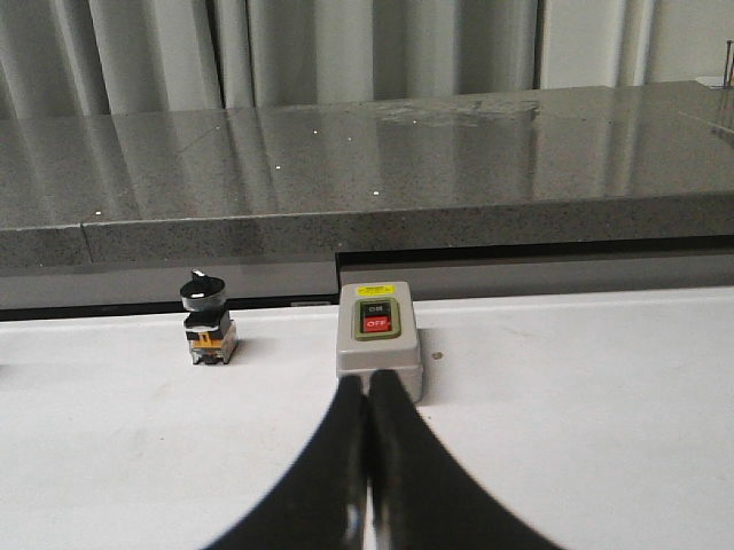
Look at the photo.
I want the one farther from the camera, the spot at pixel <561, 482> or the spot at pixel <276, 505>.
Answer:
The spot at pixel <561, 482>
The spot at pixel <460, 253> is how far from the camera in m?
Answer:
0.531 meters
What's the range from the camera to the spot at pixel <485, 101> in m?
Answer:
0.994 meters
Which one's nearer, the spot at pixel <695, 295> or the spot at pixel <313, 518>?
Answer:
The spot at pixel <313, 518>
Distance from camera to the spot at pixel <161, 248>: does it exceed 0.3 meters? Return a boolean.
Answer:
True
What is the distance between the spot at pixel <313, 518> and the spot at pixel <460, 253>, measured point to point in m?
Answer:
0.477 meters
